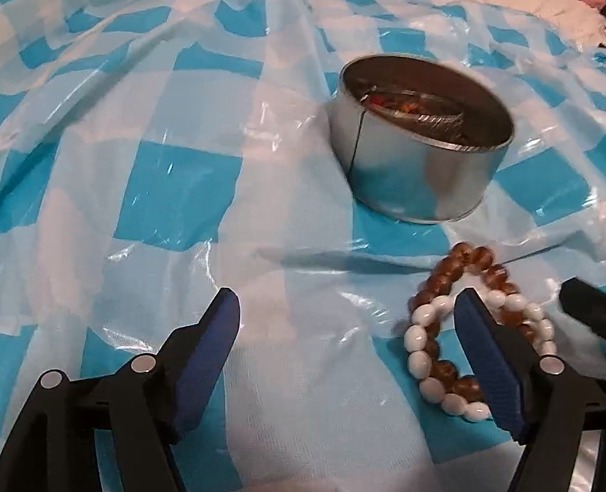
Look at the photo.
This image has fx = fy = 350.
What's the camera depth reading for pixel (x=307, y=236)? 14.7cm
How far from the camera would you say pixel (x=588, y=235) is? 15.3cm
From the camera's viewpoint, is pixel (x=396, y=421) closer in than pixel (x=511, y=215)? Yes
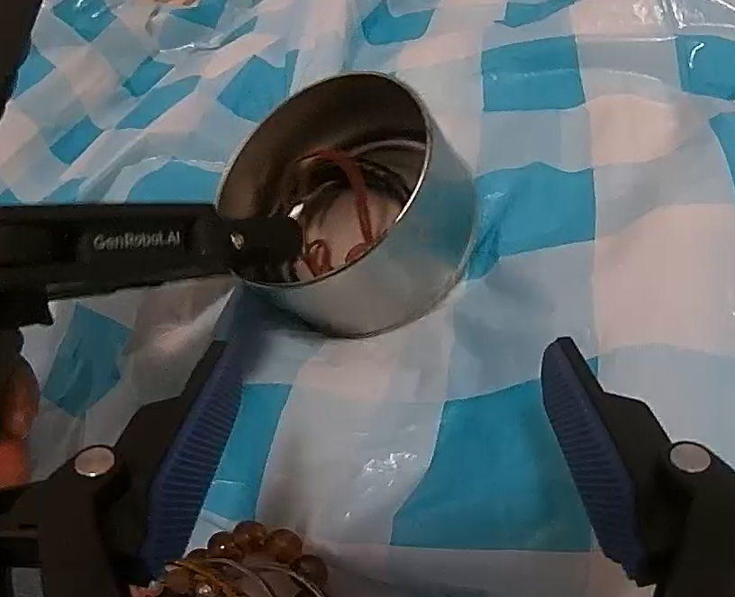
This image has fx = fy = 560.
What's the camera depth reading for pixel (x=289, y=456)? 18.4cm
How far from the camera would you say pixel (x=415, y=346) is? 20.1cm
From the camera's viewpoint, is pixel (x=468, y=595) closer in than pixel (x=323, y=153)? Yes
